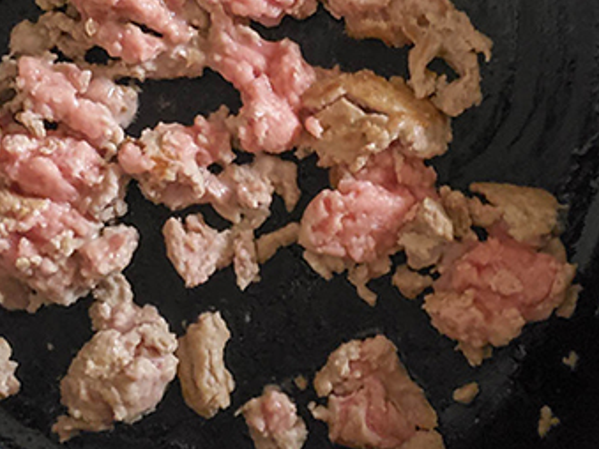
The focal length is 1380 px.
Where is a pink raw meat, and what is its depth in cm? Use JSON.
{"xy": [495, 292], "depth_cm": 38.1}
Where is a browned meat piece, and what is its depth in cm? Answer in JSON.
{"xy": [407, 15], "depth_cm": 38.4}
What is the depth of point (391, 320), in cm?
39.1
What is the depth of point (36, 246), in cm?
38.3
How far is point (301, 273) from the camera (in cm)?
39.1
